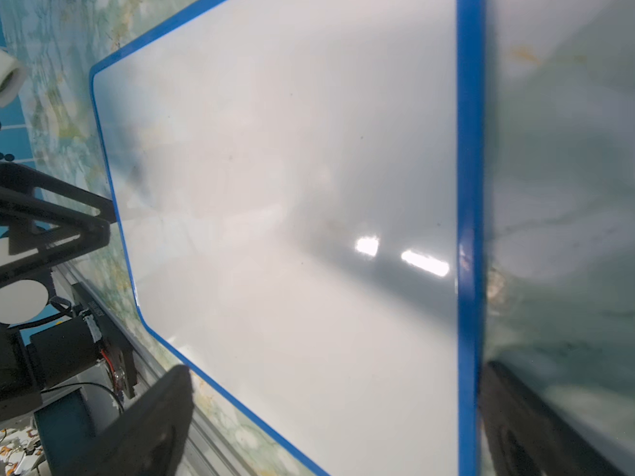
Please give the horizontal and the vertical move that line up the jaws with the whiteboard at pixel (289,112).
0.015 m to the left; 0.061 m up
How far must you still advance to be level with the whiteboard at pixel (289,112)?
0.062 m
